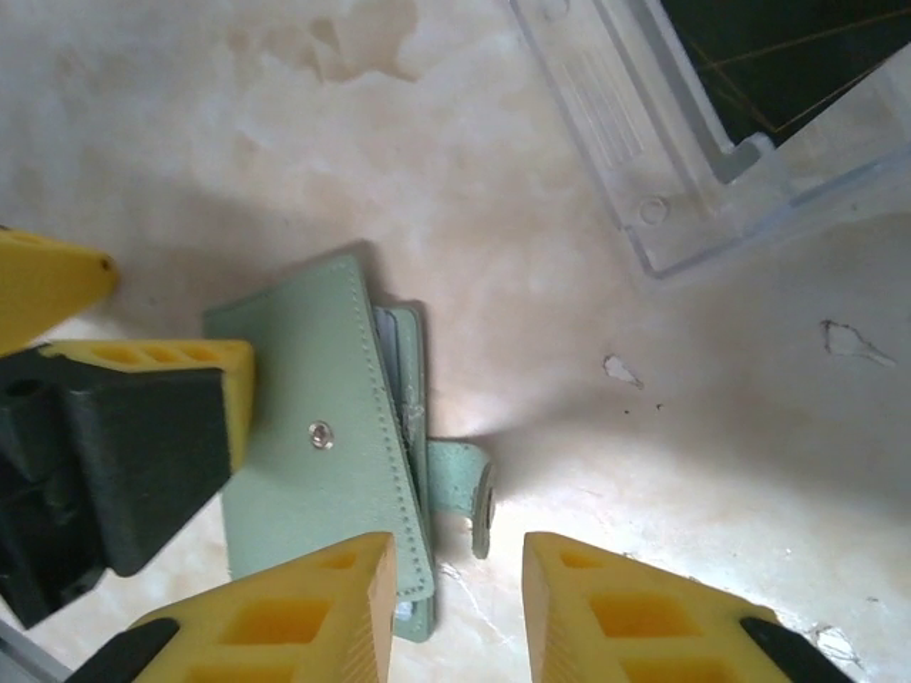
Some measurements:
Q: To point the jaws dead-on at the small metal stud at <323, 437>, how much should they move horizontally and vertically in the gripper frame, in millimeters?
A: 41 millimeters left, 28 millimeters down.
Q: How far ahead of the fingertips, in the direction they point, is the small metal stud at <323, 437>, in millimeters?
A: 76 millimeters.
